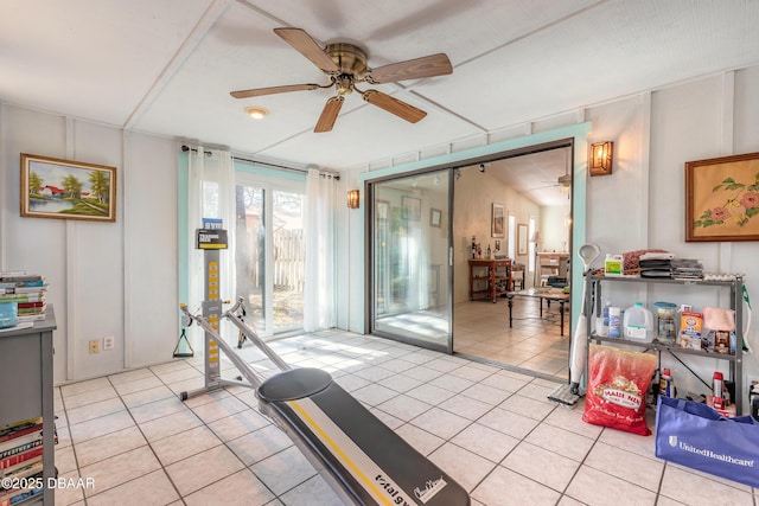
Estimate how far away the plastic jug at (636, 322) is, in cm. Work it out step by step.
Edges: (638, 302), (638, 342)
True span ≈ 28.8 cm
Apparent span = 342 - 302 = 40 px
Focal length ≈ 340 px
Distance from the camera = focal length · true span / apparent span = 340 · 28.8 / 40 = 244.8 cm
